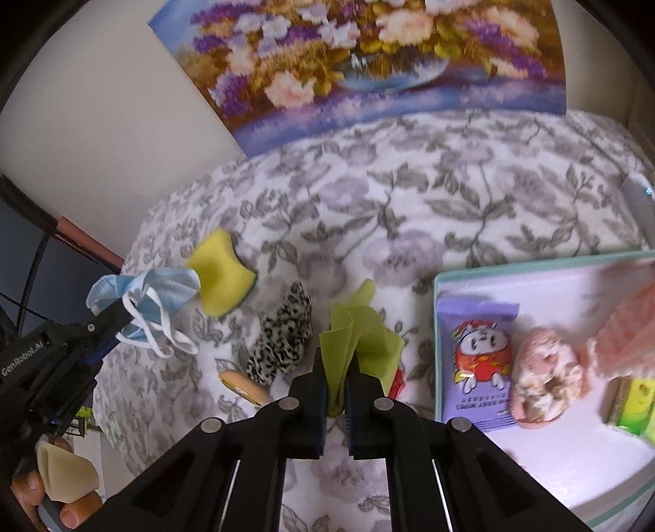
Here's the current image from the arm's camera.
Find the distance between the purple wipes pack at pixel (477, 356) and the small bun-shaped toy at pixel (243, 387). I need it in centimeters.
roughly 18.4 cm

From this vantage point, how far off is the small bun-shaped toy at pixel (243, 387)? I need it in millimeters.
Roughly 195 mm from the viewpoint.

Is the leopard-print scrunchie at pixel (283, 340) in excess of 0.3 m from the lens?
nope

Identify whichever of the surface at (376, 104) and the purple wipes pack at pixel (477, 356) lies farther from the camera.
The surface at (376, 104) is more distant.

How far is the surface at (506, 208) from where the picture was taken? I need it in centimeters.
The surface at (506, 208) sits about 19.7 cm away.

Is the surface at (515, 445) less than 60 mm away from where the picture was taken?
nope

